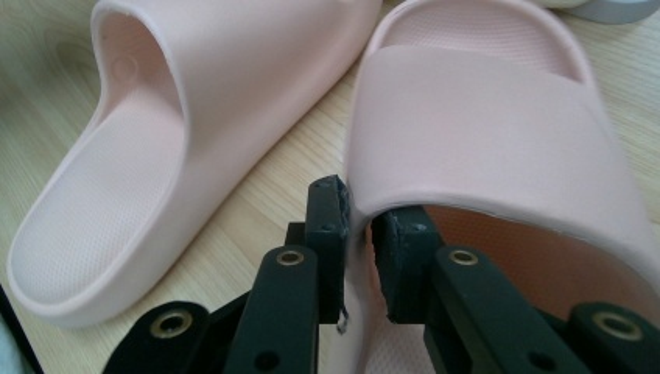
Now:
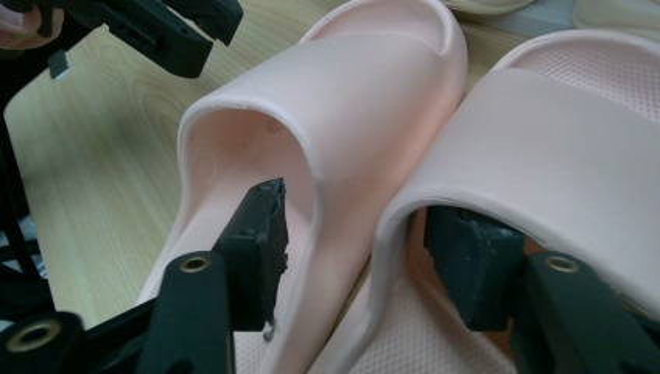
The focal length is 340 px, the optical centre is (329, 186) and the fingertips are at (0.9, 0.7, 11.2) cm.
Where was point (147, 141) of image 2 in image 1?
[63, 87]
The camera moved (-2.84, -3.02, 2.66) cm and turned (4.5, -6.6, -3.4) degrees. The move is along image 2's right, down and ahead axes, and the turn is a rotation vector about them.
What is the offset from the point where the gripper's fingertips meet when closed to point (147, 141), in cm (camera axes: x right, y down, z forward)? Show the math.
Same point in image 1: (63, 87)
Lens distortion: small
Without the rotation = (63, 87) rotated by (-4.5, 6.6, 3.4) degrees = (130, 109)
Disparity in y = 109 - 141 = -32 px
Pixels from centre = 109 - 186 = -77 px
Depth = (focal length * move down - pixels from centre * move ahead) / disparity = (340 * (-3.02) - (-77) * 2.66) / (-32) = (-1026.8 - (-204.82)) / (-32) = -821.98 / (-32) = 25.7 cm
Right of the camera ≈ -13.9 cm
Down from the camera ≈ -3.5 cm
From the fingertips = (right, down, depth) - fingertips = (-13.9, -3.5, 25.7) - (0.9, 0.7, 11.2) = (-14.8, -4.2, 14.5) cm
Between the fingers? no
